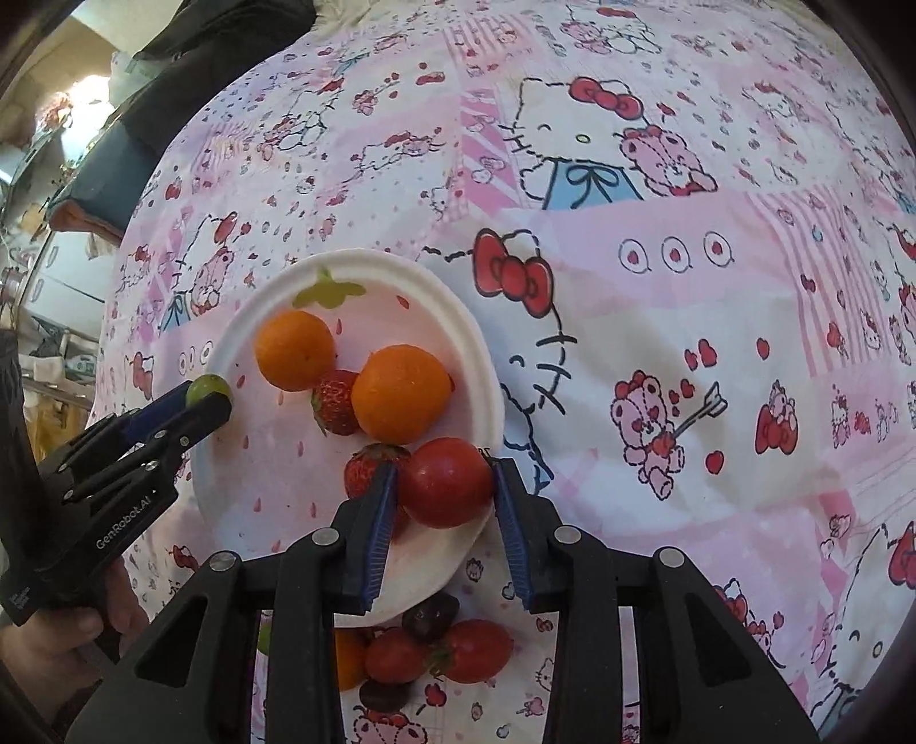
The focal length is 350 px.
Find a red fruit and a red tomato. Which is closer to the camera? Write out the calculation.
Red fruit: pixel (332, 406), depth ≈ 15.8 cm
Red tomato: pixel (446, 481), depth ≈ 11.4 cm
Compare the depths: 11.4 < 15.8
Answer: red tomato
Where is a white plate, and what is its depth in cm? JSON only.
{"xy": [268, 479], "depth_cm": 19.2}
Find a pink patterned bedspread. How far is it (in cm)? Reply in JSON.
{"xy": [666, 205], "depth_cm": 13.0}
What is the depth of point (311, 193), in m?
0.227
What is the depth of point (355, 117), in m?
0.245
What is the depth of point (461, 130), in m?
0.190
